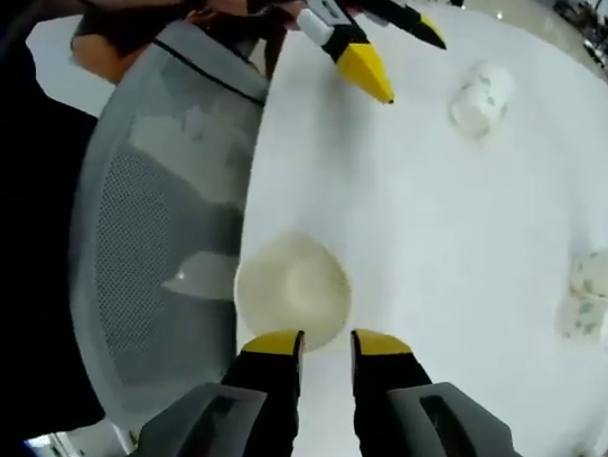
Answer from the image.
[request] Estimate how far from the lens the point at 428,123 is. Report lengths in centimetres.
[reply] 22.9cm.
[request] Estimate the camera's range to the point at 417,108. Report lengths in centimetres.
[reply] 23.5cm.
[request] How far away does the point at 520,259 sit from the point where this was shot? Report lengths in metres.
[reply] 0.179m.
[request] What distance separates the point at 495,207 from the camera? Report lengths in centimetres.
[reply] 19.6cm.
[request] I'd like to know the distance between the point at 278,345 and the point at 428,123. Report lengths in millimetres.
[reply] 268mm.
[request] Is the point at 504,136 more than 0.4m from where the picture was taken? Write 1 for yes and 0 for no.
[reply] 0
